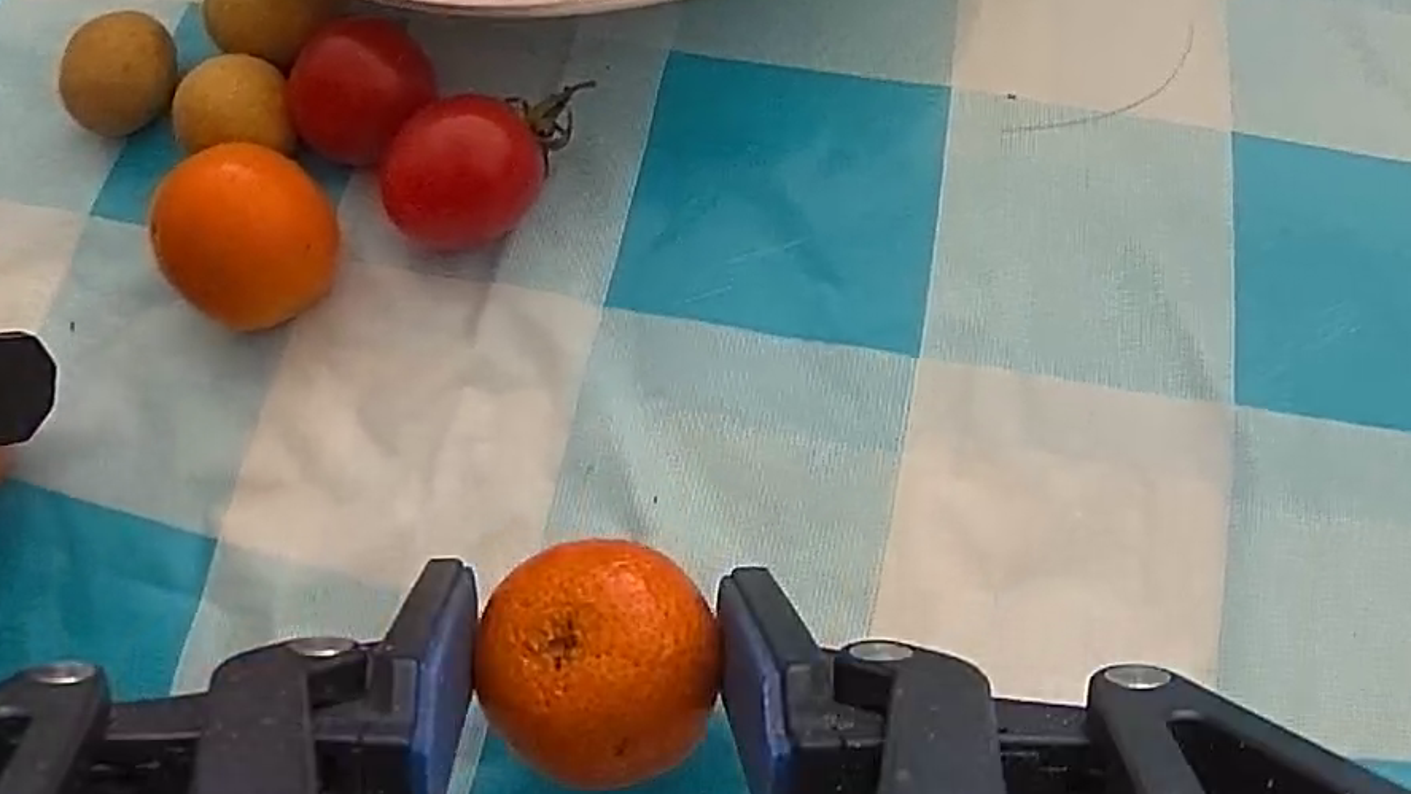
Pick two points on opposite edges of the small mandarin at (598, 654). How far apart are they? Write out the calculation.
Physical span ≈ 3.0 cm
Endpoints: (598, 538), (598, 790)
Span in the image = 790 - 538 = 252 px
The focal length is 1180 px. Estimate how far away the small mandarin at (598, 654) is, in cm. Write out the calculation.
Depth = focal length · physical span / span in the image = 1180 · 3.0 / 252 = 14.0 cm
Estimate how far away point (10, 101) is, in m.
0.248
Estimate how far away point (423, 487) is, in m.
0.200
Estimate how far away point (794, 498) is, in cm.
19.0
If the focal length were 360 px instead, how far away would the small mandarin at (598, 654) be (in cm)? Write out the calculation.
Depth = focal length · physical span / span in the image = 360 · 3.0 / 252 = 4.3 cm
